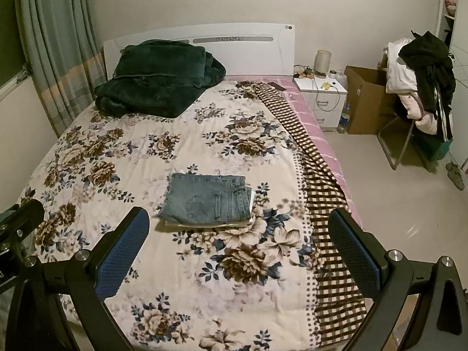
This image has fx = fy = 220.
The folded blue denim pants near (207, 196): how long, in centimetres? I make the folded blue denim pants near (207, 196) about 35.4 cm.
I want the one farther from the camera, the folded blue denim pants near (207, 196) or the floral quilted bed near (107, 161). The floral quilted bed is farther.
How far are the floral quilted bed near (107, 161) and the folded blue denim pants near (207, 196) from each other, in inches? They're about 27.4 in apart.
